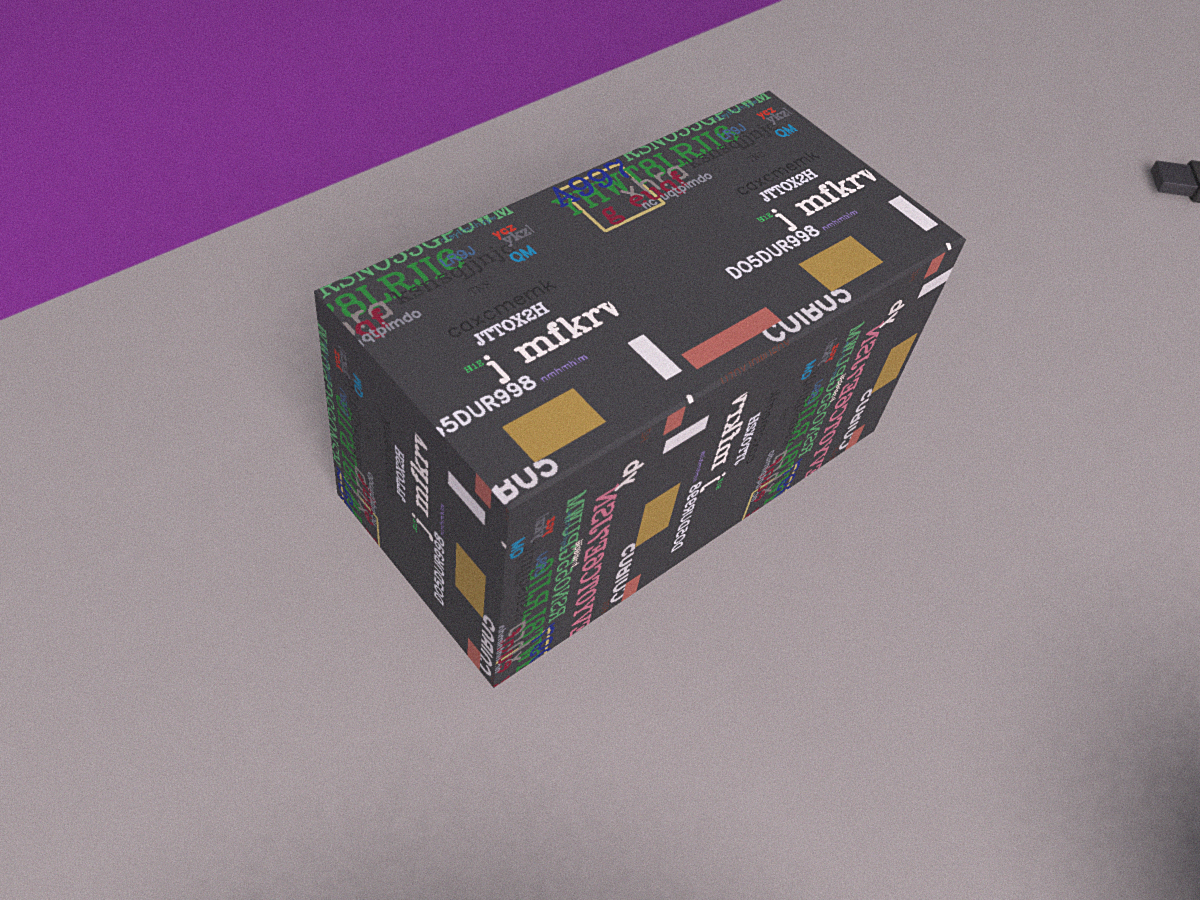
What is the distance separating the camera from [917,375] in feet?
1.08

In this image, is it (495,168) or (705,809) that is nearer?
(705,809)

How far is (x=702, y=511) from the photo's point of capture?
26.6 cm

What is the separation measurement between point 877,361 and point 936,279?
2.4cm

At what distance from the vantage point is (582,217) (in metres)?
0.25

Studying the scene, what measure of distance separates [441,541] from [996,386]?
178 millimetres

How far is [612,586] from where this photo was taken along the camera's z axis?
0.26 meters

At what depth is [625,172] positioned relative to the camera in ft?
0.85

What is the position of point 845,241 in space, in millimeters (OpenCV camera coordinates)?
(54, -46, 253)

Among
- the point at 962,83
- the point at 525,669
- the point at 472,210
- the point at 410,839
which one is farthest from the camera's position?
the point at 962,83

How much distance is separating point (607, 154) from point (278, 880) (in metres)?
0.24

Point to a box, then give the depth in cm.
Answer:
[620,368], 22.3 cm

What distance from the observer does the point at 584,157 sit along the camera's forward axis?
14.67 inches

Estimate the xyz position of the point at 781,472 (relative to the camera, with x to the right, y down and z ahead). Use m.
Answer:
(0.045, 0.006, 0.285)

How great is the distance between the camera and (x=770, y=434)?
0.26 meters

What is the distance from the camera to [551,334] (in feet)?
0.74

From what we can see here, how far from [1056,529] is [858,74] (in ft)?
0.65

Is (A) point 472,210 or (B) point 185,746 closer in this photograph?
(B) point 185,746
